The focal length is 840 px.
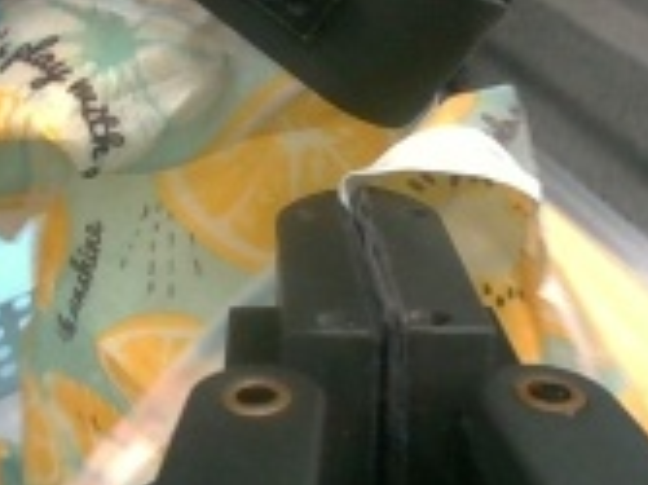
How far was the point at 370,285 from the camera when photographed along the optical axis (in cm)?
9.0

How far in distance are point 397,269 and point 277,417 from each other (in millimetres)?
28

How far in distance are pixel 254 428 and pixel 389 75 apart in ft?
0.260

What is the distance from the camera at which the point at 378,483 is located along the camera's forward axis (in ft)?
0.274

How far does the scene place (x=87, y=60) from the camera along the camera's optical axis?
0.487 feet

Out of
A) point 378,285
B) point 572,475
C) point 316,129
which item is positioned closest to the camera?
point 572,475

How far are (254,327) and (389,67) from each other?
59mm

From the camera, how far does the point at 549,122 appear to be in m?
1.571

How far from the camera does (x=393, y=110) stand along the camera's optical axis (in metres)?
0.130

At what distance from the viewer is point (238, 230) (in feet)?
0.528

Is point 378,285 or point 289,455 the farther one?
point 378,285

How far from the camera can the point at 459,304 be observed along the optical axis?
0.085 metres

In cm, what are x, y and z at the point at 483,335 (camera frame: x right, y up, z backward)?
(1.5, -0.9, -8.1)

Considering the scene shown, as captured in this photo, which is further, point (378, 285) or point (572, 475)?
point (378, 285)

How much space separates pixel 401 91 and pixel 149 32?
0.168 feet

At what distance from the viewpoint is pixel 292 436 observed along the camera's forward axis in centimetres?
6.8

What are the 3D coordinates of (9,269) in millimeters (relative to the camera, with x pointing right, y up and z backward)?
(-171, -15, -448)
